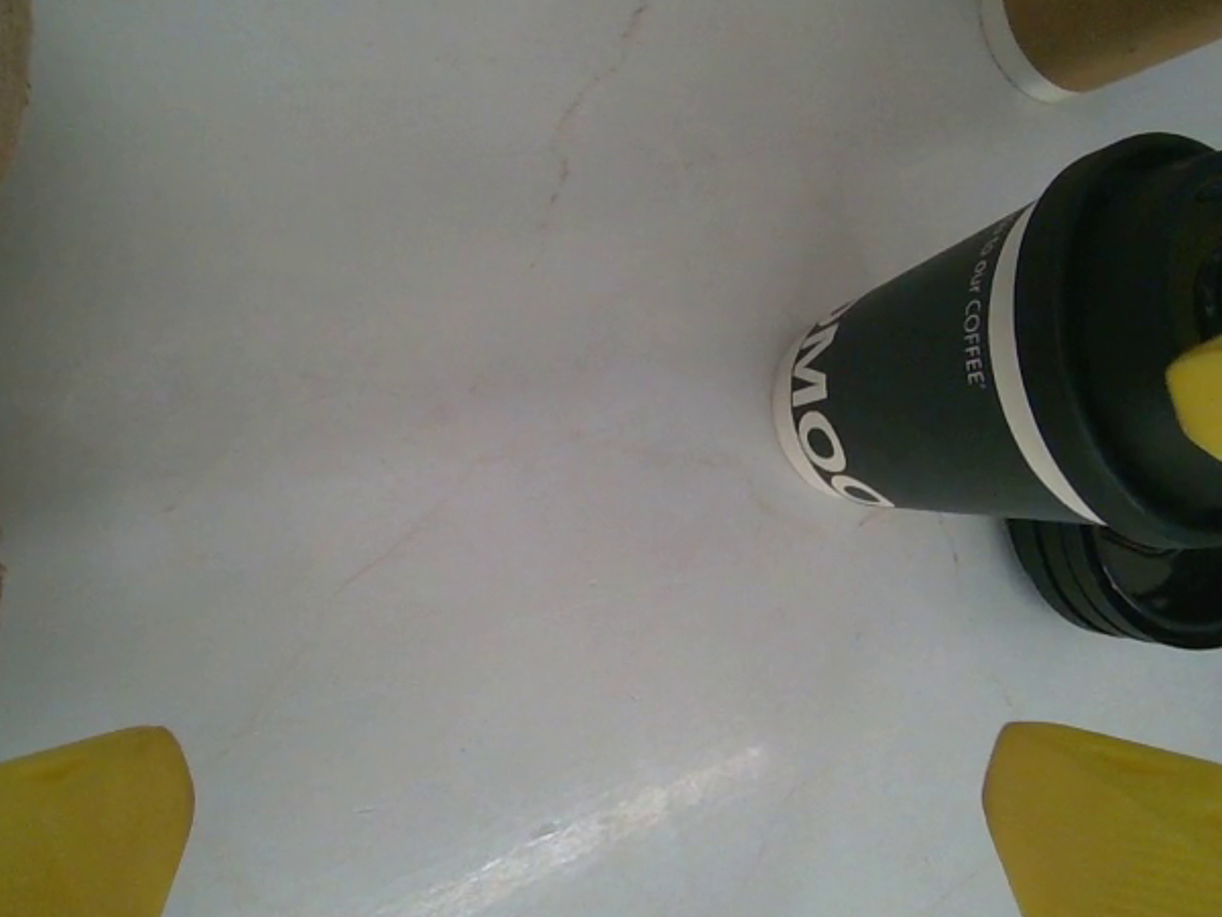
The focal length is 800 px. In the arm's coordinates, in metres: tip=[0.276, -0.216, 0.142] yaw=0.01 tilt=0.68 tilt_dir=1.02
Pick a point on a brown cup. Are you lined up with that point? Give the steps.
Brown cup: pixel (1066, 39)
Going straight down, the gripper lands at: (395, 658)
Gap right in the picture ≈ 0.227 m
Gap up in the picture ≈ 0.208 m
Picture right, in the arm's axes = (cos(yaw), sin(yaw)) = (cos(0.01), sin(0.01)) = (1.000, 0.010)
Picture up, in the arm's axes = (-sin(yaw), cos(yaw)) = (-0.010, 1.000)
Move = gap right * picture right + gap up * picture up = 0.227 * (1.000, 0.010) + 0.208 * (-0.010, 1.000) = (0.225, 0.210) m
Target = tip + move = (0.276, -0.216) + (0.225, 0.210) = (0.501, -0.006) m
Distance to move = sqrt(0.225^2 + 0.210^2) = 0.308 m
Lined up (within 0.02 m)? 0.308 >= 0.02, so no
